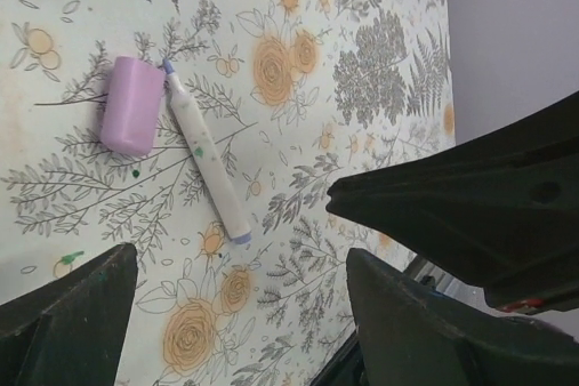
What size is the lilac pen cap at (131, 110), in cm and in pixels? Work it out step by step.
Physical size: about 4.1 cm
Opposite edges: (123, 154), (142, 61)
Size in pixels = sqrt((142 - 123)^2 + (154 - 61)^2) = 95 px
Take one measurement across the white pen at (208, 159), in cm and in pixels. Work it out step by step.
Physical size: about 11.2 cm
Opposite edges: (164, 62), (245, 242)
Size in pixels = sqrt((245 - 164)^2 + (242 - 62)^2) = 197 px
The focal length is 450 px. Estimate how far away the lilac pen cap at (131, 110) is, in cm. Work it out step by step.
Depth = focal length * physical size / size in pixels = 450 * 4.1 / 95 = 19.4 cm
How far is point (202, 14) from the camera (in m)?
0.241
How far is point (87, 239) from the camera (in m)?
0.198
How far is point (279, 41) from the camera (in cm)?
29.4
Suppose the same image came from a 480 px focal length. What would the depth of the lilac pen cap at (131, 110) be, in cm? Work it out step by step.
Depth = focal length * physical size / size in pixels = 480 * 4.1 / 95 = 20.7 cm
